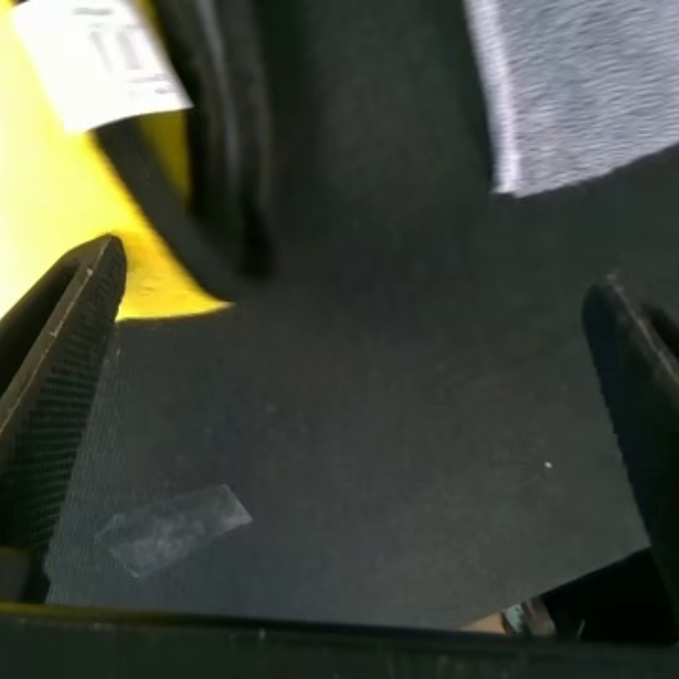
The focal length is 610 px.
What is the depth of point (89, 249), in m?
0.11
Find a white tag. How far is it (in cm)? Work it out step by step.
Position in the image: (110, 82)
Opposite edges: (43, 85), (151, 31)
Apparent size = sqrt((151 - 43)**2 + (85 - 31)**2) = 121 px
True size ~ 2.3 cm
Distance = focal length * true size / apparent size = 610 * 2.3 / 121 = 11.6 cm
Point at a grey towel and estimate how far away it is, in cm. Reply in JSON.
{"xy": [617, 76], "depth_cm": 17.3}
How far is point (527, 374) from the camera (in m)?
0.23
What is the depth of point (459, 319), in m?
0.22
